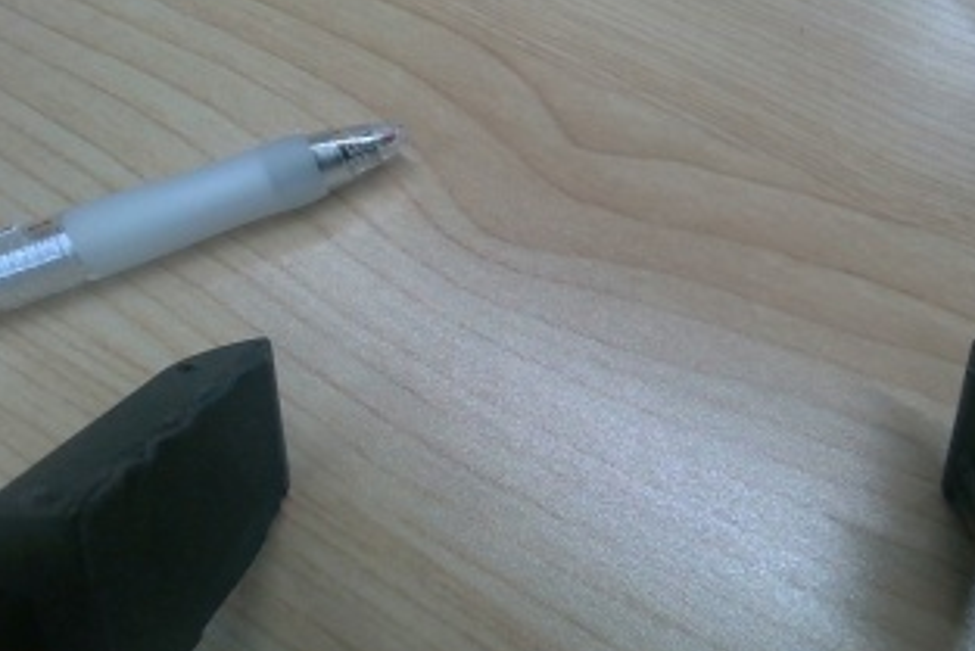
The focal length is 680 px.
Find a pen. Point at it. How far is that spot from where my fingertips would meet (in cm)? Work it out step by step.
Where the fingertips would meet: at (606, 375), depth ≈ 11.2 cm
Pen: at (129, 222), depth ≈ 10.7 cm
Forward = object depth - fingertip depth = 10.7 - 11.2 = -0.5 cm
Right of the fingertips ≈ -7.6 cm
Down from the fingertips ≈ -2.5 cm
Straight-line distance = √(forward² + right² + down²) = √((-0.5)² + (-7.6)² + (-2.5)²) = 8.0 cm
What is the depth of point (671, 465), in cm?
9.8
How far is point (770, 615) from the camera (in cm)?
8.9
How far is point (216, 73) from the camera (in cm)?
13.3
